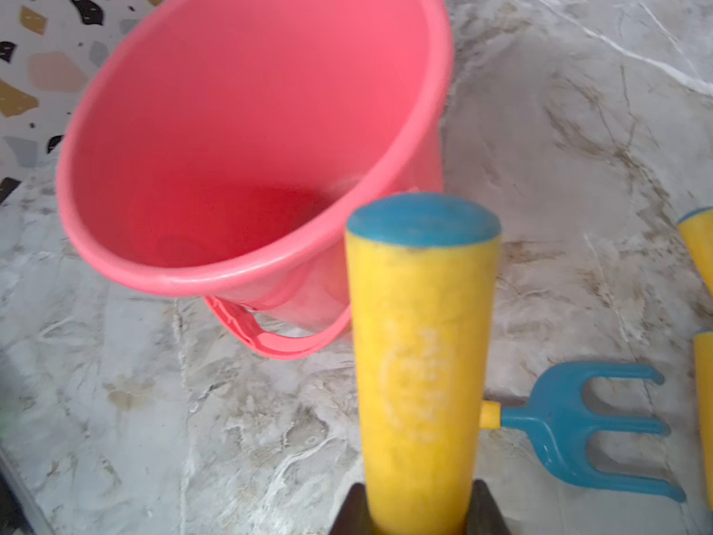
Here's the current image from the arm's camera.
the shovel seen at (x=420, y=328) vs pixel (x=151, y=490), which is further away pixel (x=151, y=490)
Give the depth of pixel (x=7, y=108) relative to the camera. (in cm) 60.3
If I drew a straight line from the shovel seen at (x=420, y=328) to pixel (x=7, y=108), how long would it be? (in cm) 74.1
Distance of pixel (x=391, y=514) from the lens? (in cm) 7.7
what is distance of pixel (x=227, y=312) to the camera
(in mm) 268
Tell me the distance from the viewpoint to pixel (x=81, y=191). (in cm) 21.9
